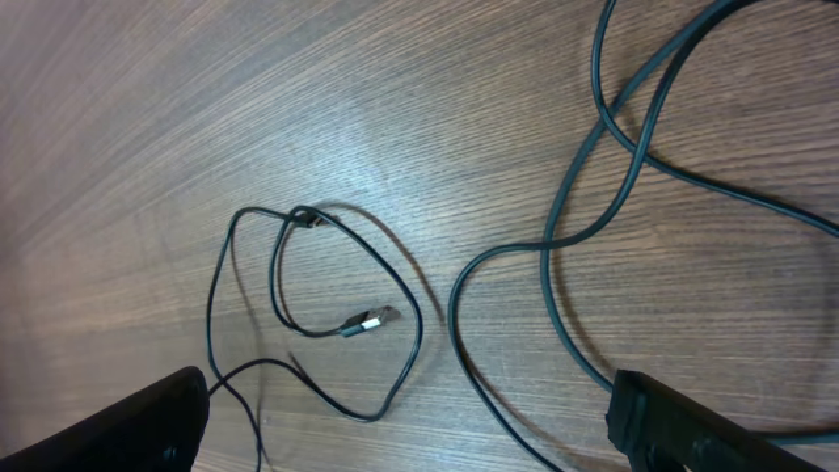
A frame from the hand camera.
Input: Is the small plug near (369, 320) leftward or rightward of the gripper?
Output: Left
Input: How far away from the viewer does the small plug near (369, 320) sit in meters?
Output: Roughly 0.250 m
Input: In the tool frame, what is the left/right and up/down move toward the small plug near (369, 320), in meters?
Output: Left 0.028 m, down 0.079 m
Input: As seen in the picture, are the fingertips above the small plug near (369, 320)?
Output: No
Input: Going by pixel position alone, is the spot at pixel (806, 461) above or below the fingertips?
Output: Below
